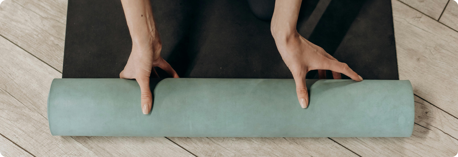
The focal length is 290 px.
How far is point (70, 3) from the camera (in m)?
0.66
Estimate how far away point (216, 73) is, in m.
0.61
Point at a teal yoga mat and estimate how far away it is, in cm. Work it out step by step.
Position in the image: (231, 108)
Opposite edges: (47, 108), (413, 108)
Span in pixels = 413 - 47 = 366 px
Actual span ≈ 63.0 cm
Depth = focal length · actual span / span in pixels = 290 · 63.0 / 366 = 49.9 cm
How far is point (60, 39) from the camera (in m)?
0.64
